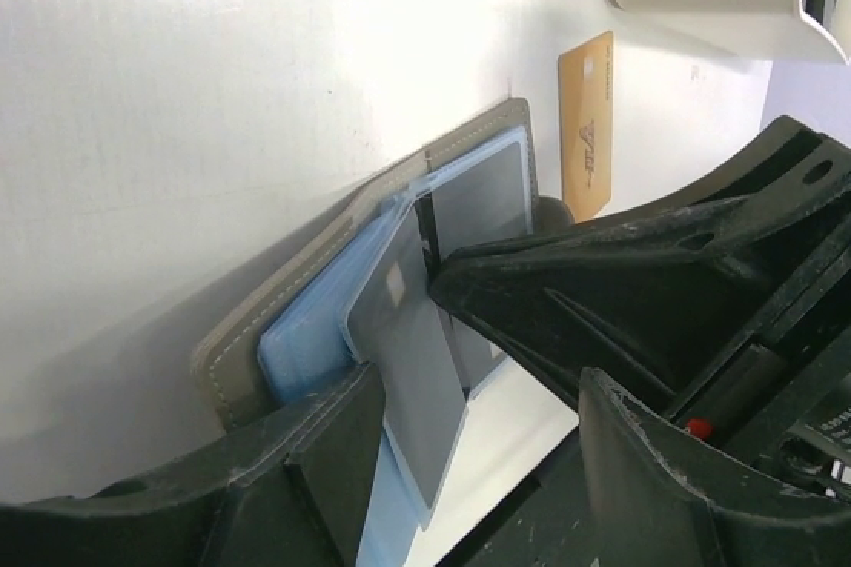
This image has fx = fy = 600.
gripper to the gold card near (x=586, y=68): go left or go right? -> right
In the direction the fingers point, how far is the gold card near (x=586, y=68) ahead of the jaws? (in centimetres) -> 16.6
